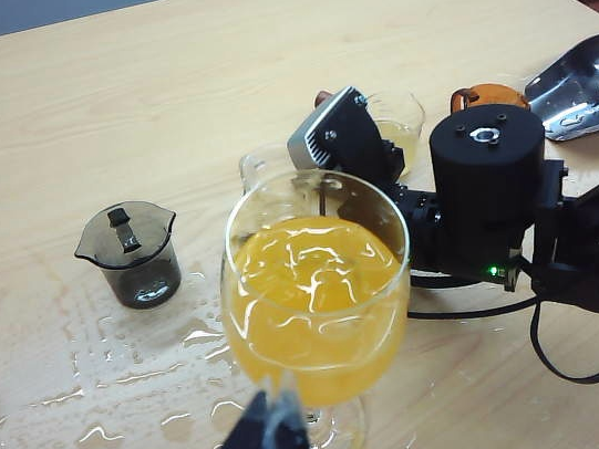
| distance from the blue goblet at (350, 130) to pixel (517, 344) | not found |
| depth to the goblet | 20.0 cm |
